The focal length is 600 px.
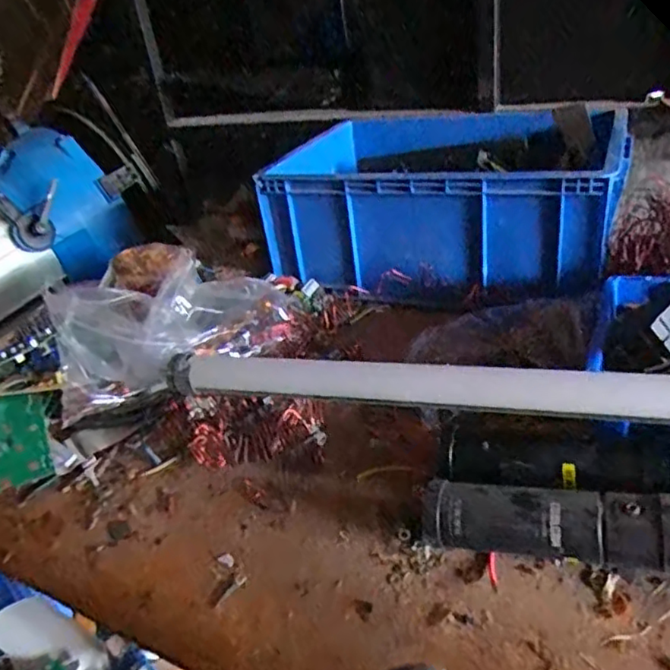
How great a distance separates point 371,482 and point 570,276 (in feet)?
1.199

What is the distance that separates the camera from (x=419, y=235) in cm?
80.6

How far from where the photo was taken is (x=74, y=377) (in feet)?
2.182

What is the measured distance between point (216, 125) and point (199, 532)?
1.085 metres

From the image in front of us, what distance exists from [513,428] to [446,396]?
0.063 meters

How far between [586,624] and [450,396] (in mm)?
198

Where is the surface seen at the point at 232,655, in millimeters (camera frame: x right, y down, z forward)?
(-79, 246, 465)

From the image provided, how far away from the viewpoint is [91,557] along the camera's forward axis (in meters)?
0.563

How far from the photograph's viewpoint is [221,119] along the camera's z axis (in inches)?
55.42

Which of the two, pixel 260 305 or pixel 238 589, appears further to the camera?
pixel 260 305

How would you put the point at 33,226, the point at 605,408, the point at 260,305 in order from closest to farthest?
the point at 605,408
the point at 260,305
the point at 33,226

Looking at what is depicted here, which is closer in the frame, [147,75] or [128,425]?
[128,425]

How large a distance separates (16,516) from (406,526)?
41.2 cm

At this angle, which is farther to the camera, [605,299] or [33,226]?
[33,226]

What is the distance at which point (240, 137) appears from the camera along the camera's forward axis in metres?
1.446

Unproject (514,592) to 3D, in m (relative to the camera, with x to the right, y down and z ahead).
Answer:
(0.139, 0.199, 0.467)

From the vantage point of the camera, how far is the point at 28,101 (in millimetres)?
1561

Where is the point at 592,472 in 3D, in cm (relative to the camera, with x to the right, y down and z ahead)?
(21.0, 11.2, 49.1)

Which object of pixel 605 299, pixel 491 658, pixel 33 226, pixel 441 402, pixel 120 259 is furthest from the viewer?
pixel 33 226

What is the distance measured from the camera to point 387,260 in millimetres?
839

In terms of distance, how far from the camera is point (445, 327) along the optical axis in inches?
26.78

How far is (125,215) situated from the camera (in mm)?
1312

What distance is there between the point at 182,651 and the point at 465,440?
0.289 metres
